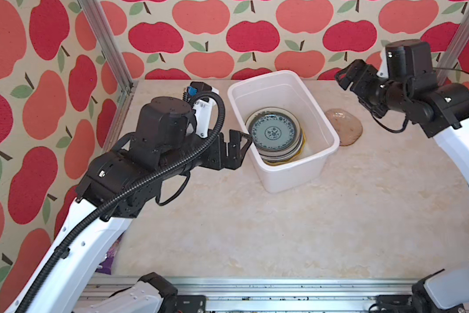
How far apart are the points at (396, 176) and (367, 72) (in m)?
0.493
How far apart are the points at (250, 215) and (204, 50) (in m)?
0.600
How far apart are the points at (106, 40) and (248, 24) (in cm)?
48.3
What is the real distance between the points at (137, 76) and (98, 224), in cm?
95.8
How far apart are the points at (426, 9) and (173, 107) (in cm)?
93.3
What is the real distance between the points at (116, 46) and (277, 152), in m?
0.682
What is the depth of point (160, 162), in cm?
46.2
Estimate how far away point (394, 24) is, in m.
1.088
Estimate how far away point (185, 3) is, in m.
1.022
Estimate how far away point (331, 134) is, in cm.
86.7
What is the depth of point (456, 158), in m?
0.476
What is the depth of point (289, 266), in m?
0.824
